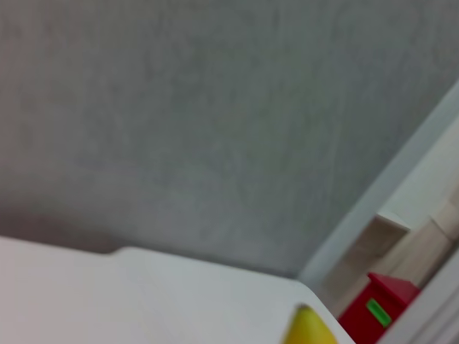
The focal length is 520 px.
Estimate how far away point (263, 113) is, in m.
0.58
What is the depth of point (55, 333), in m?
0.40
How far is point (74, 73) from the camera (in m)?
0.45
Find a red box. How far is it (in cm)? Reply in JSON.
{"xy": [374, 308], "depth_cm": 127.0}
